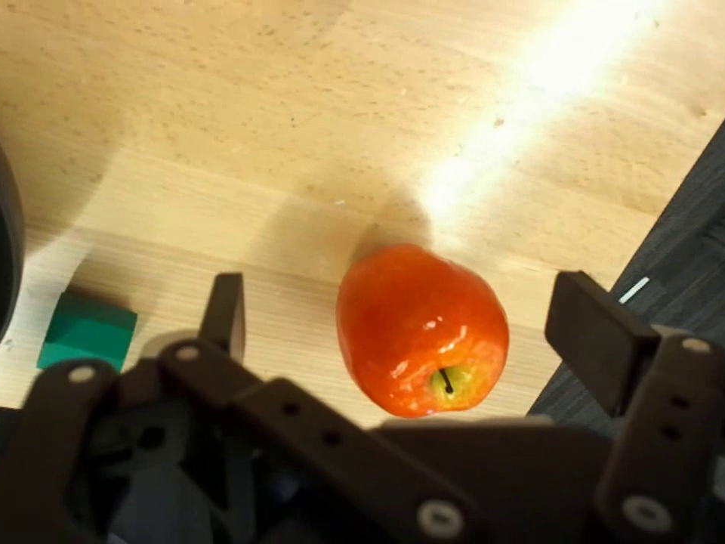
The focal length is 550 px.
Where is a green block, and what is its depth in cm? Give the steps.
Pixel: (92, 326)
Edges: (48, 329), (127, 351)
Size in pixels = sqrt((127 - 48)^2 + (351 - 329)^2) = 82 px
Actual size ≈ 3.6 cm
Distance = focal length * actual size / size in pixels = 550 * 3.6 / 82 = 24.1 cm
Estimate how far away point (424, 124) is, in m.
0.266
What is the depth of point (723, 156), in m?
1.357
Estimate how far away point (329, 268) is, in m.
0.299
